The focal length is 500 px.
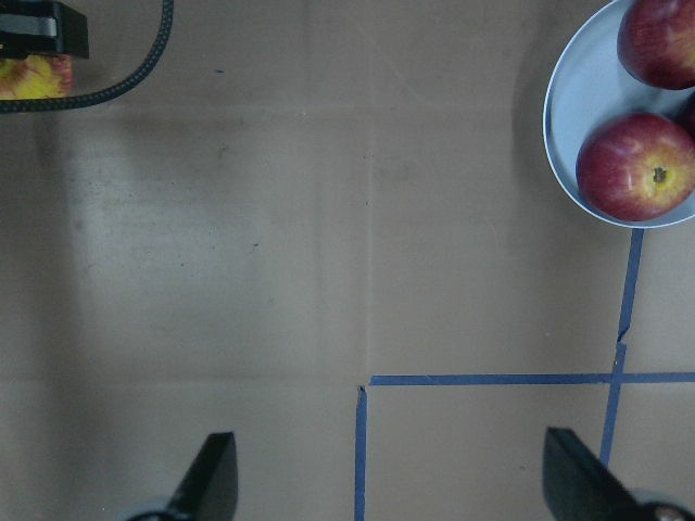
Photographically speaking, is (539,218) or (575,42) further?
(539,218)

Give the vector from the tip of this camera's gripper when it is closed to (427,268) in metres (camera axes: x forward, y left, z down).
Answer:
(0.270, -0.055, -0.052)

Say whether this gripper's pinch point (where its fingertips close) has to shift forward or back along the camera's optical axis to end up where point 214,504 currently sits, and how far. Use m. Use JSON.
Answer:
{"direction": "back", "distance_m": 0.036}

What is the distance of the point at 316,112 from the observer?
1.304 feet

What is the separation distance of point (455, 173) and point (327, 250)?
0.123 metres

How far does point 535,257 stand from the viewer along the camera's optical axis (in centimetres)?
43.0

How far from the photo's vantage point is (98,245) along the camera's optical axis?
1.378 feet

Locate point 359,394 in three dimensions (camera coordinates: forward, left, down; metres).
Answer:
(0.459, -0.010, 0.120)

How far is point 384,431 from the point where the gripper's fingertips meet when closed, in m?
0.325

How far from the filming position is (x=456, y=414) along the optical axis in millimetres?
466

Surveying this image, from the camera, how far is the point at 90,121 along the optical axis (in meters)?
0.396

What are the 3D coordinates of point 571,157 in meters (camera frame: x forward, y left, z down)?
(0.403, -0.178, -0.084)

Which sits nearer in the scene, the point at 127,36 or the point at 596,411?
the point at 127,36

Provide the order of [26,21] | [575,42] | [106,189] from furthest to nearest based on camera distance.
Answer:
[106,189], [575,42], [26,21]

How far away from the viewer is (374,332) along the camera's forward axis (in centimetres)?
44.4

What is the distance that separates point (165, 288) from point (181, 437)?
0.145 metres

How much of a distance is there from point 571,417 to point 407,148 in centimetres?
29.3

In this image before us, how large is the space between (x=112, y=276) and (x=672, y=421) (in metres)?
0.526

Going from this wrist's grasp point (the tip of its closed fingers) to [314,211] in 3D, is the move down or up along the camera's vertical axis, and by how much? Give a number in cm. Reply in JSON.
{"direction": "up", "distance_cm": 10.0}

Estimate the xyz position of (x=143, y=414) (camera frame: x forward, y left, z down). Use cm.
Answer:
(45.9, 18.7, 13.9)

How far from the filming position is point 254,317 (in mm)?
439

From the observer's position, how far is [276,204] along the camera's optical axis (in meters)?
0.415

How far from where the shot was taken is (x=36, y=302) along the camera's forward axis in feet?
1.413

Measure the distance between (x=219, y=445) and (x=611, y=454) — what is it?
0.468m

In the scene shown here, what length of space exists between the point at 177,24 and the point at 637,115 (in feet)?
1.133

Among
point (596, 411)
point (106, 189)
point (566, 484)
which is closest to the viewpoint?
point (566, 484)

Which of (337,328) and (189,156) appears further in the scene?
(337,328)
